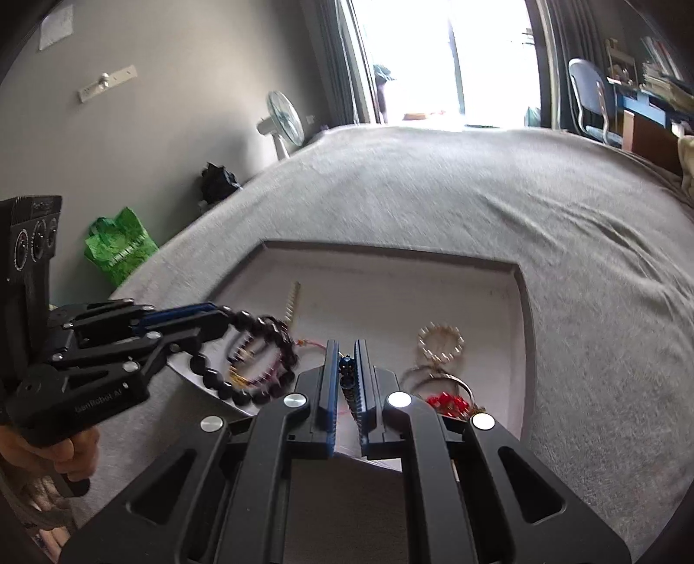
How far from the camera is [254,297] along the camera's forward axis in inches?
11.59

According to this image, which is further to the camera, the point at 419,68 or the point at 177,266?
the point at 419,68

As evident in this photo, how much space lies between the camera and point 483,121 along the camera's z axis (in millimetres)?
1922

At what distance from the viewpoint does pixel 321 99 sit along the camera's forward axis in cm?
206.8

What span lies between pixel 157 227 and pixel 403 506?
61.25 inches

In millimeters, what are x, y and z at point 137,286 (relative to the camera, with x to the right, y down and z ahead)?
(-366, 4, 370)

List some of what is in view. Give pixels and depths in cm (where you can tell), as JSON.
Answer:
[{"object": "fan", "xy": [284, 121], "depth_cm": 145.6}, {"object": "shallow grey tray", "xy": [523, 312], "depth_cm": 18.3}, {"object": "blue bead bracelet", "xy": [347, 378]}, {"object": "green bag", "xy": [119, 249], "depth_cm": 89.6}, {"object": "pearl ring clip", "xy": [440, 343]}]

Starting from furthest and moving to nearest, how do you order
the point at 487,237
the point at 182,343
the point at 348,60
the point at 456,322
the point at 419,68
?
the point at 419,68 > the point at 348,60 > the point at 487,237 > the point at 456,322 > the point at 182,343

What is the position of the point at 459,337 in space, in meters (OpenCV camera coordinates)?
(0.095, 0.044, 0.203)

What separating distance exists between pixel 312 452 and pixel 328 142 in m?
0.891

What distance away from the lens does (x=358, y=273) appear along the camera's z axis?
29.1 cm

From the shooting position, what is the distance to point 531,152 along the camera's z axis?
50.4 centimetres

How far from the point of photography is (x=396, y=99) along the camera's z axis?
2357mm

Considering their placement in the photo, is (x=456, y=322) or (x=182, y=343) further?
(x=456, y=322)

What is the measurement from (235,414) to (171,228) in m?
1.445

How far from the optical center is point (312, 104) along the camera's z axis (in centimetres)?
200.0

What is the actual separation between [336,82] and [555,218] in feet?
7.610

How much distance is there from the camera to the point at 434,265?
0.821 feet
